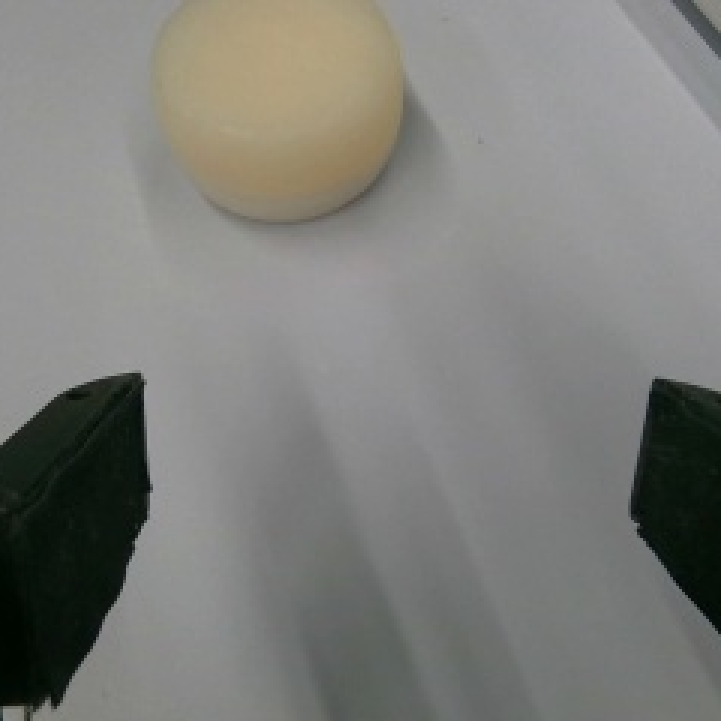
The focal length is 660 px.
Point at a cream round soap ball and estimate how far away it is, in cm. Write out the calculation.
Pixel: (277, 67)
Opposite edges: (157, 111), (401, 111)
Apparent span = 401 - 157 = 244 px
True span ≈ 6.0 cm
Distance = focal length * true span / apparent span = 660 * 6.0 / 244 = 16.2 cm
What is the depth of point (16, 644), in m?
0.062
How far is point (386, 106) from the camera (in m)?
0.161
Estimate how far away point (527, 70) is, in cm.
20.0
